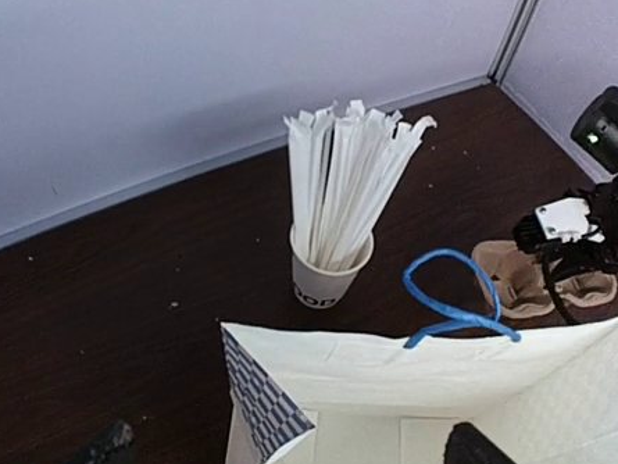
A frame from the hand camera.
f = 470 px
[INFO] measured depth of the spot at <525, 95> (millimeters): 894
[INFO] measured depth of the spot at <447, 285> (millimeters): 600
[INFO] measured depth of the spot at <410, 170> (millimeters): 712
[INFO] measured depth of the spot at <465, 24> (millimeters): 760
